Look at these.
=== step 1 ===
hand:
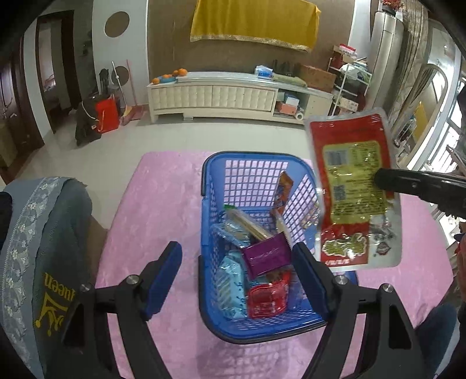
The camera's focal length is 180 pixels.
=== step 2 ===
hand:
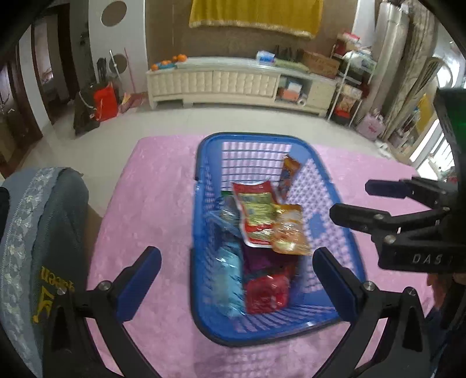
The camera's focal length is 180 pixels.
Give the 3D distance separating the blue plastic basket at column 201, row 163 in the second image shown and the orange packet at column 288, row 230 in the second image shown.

Just about 14.2 centimetres.

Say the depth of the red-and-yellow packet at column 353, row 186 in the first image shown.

About 13.5 centimetres.

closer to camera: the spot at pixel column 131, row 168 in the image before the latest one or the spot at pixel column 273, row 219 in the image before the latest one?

The spot at pixel column 273, row 219 in the image before the latest one is closer to the camera.

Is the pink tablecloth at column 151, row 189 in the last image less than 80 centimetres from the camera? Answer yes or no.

Yes.

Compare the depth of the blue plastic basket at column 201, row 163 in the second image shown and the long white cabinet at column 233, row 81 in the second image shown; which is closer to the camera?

That's the blue plastic basket.

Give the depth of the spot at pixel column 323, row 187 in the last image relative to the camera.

Around 22.5 centimetres.

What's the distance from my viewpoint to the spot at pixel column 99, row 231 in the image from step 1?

52.3 centimetres or so.

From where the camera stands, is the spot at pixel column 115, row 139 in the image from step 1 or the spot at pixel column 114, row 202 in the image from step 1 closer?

That would be the spot at pixel column 114, row 202 in the image from step 1.

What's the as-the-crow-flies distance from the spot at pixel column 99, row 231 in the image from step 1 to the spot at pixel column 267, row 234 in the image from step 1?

Roughly 62.0 centimetres.

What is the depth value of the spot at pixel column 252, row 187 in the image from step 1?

The camera is 32.7 centimetres from the spot at pixel column 252, row 187 in the image from step 1.

